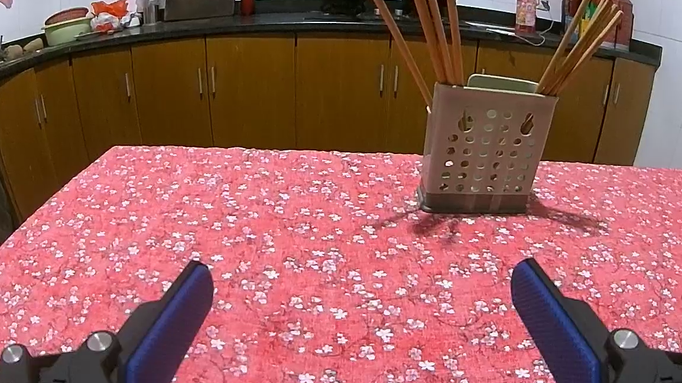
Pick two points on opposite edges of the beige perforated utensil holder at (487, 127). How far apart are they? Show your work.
Real span ≈ 15.9 cm
Edge pixels: (476, 213), (497, 76)
Apparent span = sqrt((497 - 476)^2 + (213 - 76)^2) = 139 px
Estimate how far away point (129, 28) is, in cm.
162.7
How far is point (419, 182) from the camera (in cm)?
46.5
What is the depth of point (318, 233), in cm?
35.6
